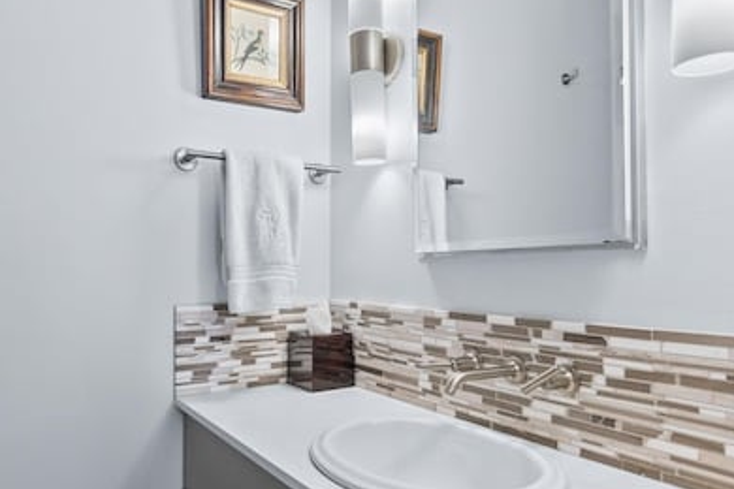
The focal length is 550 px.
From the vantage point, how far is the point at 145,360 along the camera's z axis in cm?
129

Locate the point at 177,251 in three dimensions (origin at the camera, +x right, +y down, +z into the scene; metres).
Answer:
(-0.48, 0.02, 1.35)

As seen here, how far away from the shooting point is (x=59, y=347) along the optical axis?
1176 mm

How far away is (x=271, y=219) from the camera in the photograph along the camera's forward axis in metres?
1.37

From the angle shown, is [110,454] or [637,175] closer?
[637,175]

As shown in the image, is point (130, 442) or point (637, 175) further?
point (130, 442)

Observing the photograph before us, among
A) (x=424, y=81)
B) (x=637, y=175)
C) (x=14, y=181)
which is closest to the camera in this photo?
(x=637, y=175)

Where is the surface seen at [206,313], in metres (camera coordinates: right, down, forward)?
(-0.41, 0.18, 1.37)

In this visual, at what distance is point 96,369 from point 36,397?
13cm

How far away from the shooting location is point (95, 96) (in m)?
1.24

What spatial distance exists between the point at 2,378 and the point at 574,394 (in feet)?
3.77

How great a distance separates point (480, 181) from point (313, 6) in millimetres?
790

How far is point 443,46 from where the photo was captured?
1301mm

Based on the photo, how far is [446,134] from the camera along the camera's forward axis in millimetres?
1287

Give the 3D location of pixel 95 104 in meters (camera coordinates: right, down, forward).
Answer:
(-0.63, -0.33, 1.24)

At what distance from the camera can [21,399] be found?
1.13 metres

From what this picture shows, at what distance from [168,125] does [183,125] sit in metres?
0.04

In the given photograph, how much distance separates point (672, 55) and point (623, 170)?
0.60 ft

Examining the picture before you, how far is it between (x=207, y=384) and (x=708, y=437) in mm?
1050

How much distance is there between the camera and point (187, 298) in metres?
1.36

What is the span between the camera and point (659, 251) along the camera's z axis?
91 centimetres

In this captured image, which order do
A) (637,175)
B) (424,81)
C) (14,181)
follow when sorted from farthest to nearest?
(424,81) > (14,181) > (637,175)
